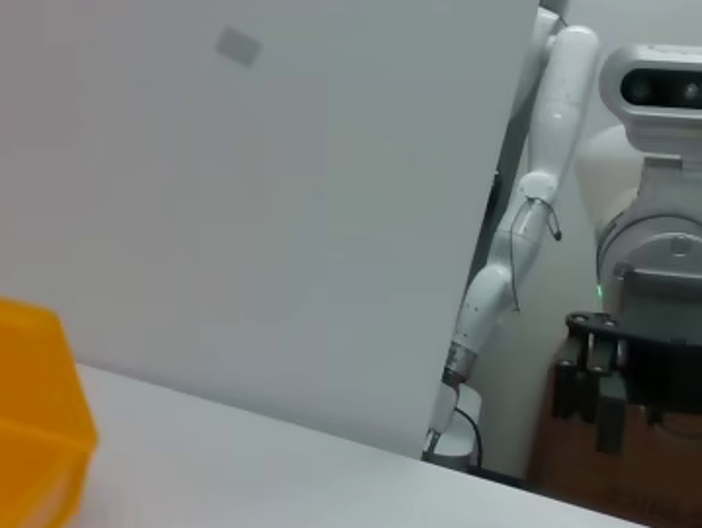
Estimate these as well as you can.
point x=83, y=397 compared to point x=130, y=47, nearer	Point x=83, y=397.
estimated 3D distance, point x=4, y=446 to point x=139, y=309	12.2 inches.
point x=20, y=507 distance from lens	20.2 inches.
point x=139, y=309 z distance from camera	35.3 inches.
